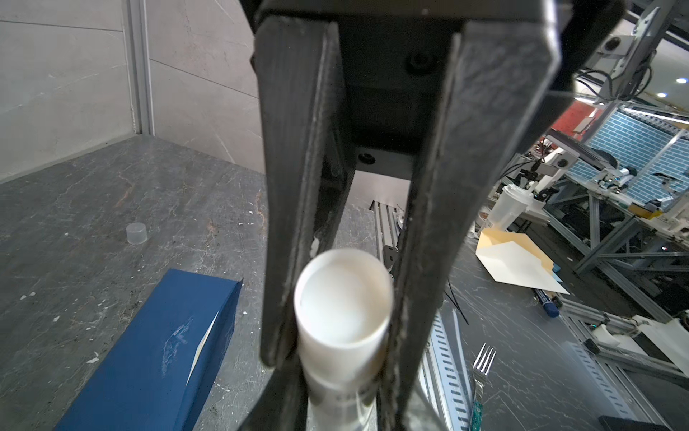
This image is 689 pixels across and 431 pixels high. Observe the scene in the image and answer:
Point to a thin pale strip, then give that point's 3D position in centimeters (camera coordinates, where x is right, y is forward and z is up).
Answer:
[204, 336], at (-19.2, 33.0, -16.9)

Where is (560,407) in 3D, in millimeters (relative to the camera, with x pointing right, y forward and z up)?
(380, 423, -333)

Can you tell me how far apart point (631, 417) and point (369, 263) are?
754 mm

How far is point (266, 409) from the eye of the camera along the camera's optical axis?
0.201ft

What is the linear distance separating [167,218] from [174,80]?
0.418 metres

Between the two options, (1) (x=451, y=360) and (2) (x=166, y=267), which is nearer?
(2) (x=166, y=267)

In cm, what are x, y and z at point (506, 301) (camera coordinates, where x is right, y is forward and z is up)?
(41.0, 60.7, -23.1)

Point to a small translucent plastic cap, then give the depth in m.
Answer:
[135,232], 0.401 m

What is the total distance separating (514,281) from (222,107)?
0.956m

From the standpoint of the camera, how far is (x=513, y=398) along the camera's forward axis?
1.342 feet

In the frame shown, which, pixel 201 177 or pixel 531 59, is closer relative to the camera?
pixel 531 59

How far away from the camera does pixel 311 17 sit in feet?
0.180

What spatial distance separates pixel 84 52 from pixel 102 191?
11.70 inches

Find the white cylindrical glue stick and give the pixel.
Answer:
[343,305]

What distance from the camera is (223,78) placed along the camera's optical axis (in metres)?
0.664

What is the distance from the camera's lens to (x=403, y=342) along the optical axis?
5.3cm

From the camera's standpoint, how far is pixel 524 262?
73.0 cm

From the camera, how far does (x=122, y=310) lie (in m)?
0.325

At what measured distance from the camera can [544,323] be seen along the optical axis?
0.586m

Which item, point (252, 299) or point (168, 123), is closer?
point (252, 299)
